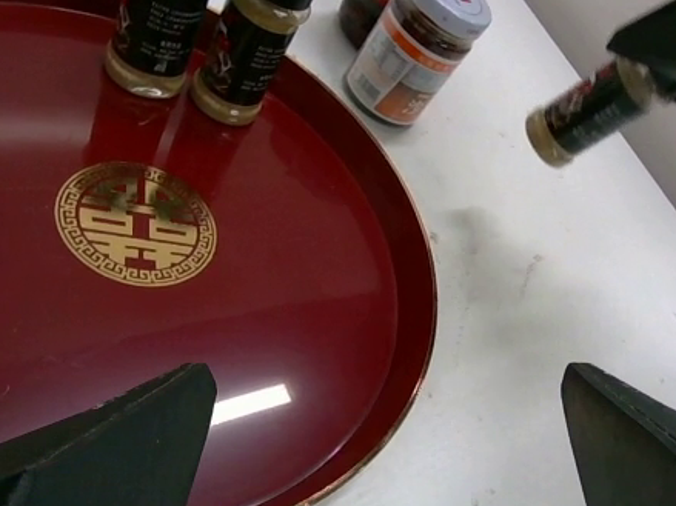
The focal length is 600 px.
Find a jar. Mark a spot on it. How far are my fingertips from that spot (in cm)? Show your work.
Where the fingertips would meet: pixel (385, 376), depth ~ 14.9 cm
Jar: pixel (431, 23), depth ~ 36.4 cm
Ahead = object depth - fingertip depth = 36.4 - 14.9 = 21.5 cm
Right of the fingertips ~ 2.1 cm
Down from the fingertips ~ -19.1 cm
Total distance = sqrt(ahead**2 + right**2 + down**2) = sqrt(21.5**2 + 2.1**2 + (-19.1)**2) = 28.8 cm
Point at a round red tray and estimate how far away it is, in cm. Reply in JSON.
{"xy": [116, 239], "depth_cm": 26.6}
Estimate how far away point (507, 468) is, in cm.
32.7
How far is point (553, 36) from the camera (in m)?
0.760
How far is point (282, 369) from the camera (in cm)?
27.9
